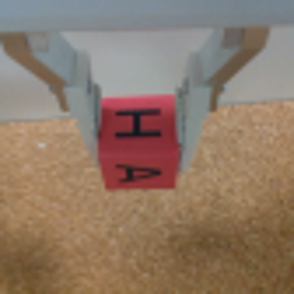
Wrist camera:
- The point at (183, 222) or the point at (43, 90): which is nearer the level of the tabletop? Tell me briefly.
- The point at (183, 222) is lower.
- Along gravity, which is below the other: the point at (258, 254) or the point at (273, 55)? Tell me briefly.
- The point at (258, 254) is lower.
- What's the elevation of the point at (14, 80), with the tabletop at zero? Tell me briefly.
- Its height is 4.5cm.
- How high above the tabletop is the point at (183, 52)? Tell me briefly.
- It's 6.1cm up.
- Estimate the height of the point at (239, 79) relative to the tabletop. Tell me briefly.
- Its height is 2.0cm.
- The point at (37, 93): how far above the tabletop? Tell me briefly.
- It's 3.0cm up.
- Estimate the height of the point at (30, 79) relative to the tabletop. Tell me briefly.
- Its height is 4.5cm.
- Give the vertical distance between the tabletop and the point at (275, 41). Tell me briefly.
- It's 5.4cm up.
